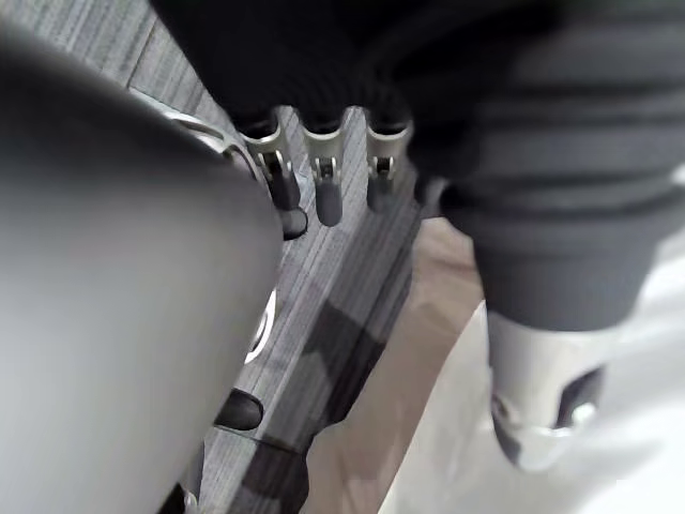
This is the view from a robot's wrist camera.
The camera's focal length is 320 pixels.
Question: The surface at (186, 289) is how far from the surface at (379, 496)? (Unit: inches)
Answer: 11.6

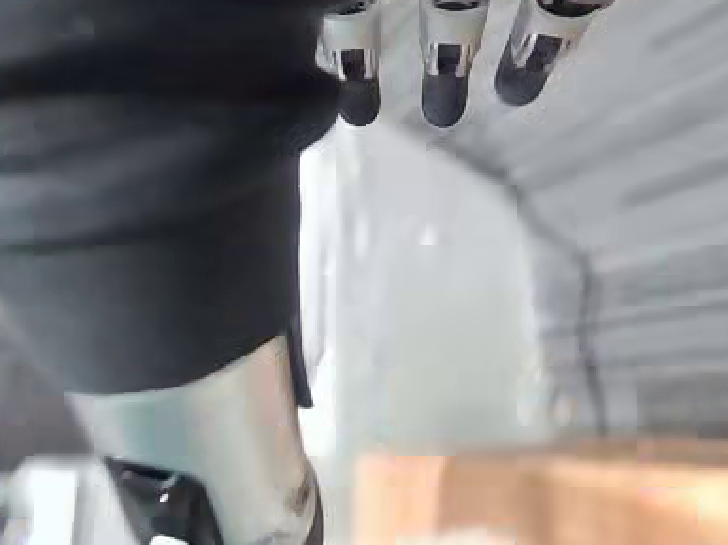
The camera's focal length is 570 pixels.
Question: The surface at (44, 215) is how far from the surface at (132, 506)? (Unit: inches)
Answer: 2.2

